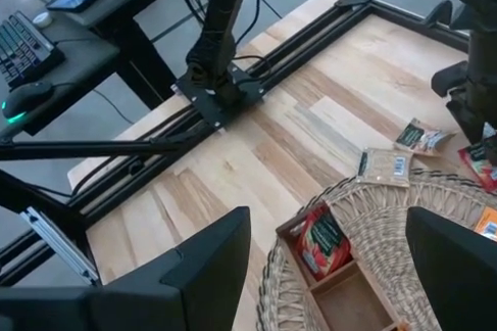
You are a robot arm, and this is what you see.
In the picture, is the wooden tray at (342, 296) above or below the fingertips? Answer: In the picture, the wooden tray at (342, 296) is below the fingertips.
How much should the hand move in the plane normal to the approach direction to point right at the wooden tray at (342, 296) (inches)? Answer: It's 1.8 in right and 9.6 in down.
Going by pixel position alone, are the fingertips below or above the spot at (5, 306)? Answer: The fingertips appear above the spot at (5, 306) in the photo.
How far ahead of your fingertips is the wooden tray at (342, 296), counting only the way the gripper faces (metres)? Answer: That'd be 0.226 m.
